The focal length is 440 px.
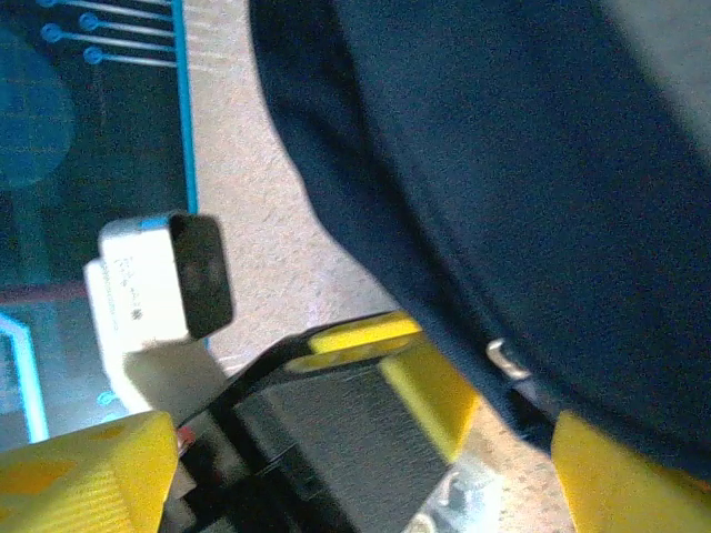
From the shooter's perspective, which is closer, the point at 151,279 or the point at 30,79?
the point at 151,279

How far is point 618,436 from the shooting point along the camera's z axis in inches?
2.98

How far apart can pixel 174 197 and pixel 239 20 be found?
0.309 m

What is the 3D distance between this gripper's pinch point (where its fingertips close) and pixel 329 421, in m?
0.026

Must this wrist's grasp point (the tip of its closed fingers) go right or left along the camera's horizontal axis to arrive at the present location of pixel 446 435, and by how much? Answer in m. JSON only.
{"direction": "right", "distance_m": 0.022}

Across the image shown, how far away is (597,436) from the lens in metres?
0.078

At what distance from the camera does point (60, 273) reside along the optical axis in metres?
0.551

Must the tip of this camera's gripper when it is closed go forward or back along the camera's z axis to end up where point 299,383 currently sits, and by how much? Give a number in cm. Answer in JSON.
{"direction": "forward", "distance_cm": 2.4}

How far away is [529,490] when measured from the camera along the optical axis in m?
0.168

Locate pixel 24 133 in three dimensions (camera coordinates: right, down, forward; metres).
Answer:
(-0.386, -0.159, 0.500)

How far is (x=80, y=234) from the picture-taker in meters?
0.553

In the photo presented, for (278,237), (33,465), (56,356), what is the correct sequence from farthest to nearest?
1. (56,356)
2. (278,237)
3. (33,465)

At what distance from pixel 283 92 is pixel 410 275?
0.080 metres

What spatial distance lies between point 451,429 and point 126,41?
0.612 metres

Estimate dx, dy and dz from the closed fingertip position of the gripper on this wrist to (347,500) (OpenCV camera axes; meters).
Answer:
(-0.004, 0.027, 0.024)

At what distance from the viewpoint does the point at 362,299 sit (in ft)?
0.821

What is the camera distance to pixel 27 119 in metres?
0.497

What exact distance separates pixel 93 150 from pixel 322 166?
0.520 metres

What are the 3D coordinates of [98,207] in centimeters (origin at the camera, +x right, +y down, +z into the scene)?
(-33.4, -8.2, 55.6)

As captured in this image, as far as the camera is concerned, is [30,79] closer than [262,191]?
No

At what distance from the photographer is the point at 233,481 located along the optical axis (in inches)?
4.75

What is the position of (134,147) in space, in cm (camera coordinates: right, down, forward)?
(-29.0, -16.2, 56.3)

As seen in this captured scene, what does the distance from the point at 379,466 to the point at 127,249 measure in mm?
99

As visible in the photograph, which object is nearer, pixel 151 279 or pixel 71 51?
pixel 151 279

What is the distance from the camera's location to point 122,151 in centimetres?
55.7

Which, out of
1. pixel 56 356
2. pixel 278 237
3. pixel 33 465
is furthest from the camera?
pixel 56 356
